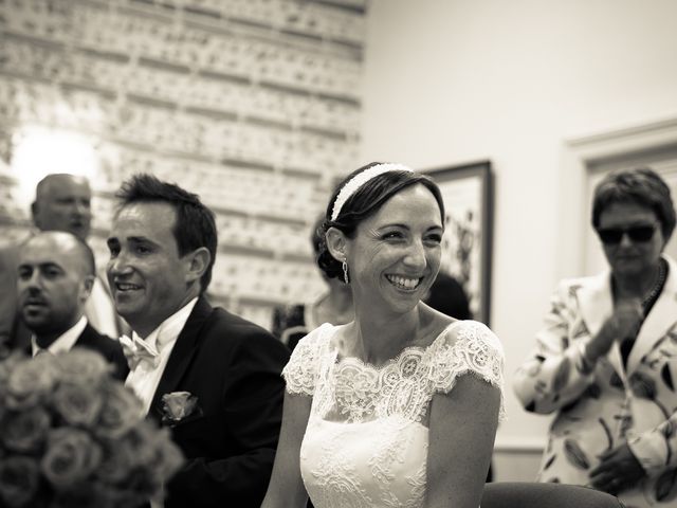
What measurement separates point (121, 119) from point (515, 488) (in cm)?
471

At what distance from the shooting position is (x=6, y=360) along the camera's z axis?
5.43 feet

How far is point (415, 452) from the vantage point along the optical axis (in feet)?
9.09

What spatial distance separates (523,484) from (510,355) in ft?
11.5

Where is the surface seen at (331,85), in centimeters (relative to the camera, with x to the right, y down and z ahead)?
(-5, -119, 768)

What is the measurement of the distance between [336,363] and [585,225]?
10.1ft

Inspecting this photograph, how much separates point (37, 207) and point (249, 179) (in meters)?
2.30

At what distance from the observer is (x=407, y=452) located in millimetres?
2771

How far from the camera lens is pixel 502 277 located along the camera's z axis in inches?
251

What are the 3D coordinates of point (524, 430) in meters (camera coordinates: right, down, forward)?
(1.03, 0.98, 6.05)

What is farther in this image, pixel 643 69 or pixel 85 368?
pixel 643 69

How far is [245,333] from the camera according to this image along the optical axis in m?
3.44

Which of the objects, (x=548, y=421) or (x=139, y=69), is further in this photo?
(x=139, y=69)

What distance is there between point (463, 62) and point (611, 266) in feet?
10.4

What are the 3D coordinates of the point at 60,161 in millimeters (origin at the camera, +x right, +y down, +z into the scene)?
(-1675, -558, 6570)

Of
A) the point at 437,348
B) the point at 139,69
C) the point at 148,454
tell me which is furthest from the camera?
the point at 139,69

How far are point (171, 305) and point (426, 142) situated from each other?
146 inches

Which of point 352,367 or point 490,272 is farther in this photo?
point 490,272

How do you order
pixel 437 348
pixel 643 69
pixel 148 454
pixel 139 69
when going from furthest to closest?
1. pixel 139 69
2. pixel 643 69
3. pixel 437 348
4. pixel 148 454

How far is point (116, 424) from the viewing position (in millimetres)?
1602

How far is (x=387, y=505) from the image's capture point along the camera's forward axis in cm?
280

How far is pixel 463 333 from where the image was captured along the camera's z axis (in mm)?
2855

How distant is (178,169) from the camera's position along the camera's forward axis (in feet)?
23.2
